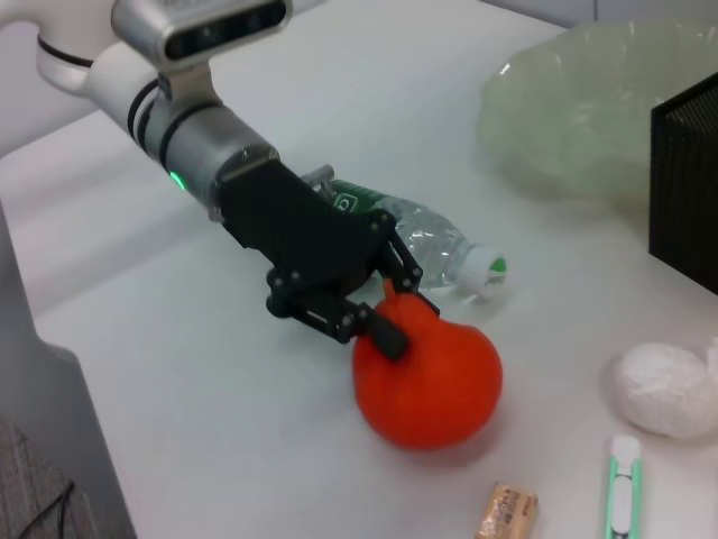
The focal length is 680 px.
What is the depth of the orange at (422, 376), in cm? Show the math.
Actual size ≈ 6.9 cm
Edges: (388, 440), (451, 324)
Apparent size = sqrt((451 - 388)^2 + (440 - 324)^2) = 132 px
Distance from the camera = focal length * actual size / apparent size = 680 * 6.9 / 132 = 35.5 cm
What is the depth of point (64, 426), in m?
1.107
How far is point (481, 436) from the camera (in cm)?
39.4
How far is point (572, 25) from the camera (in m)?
0.727
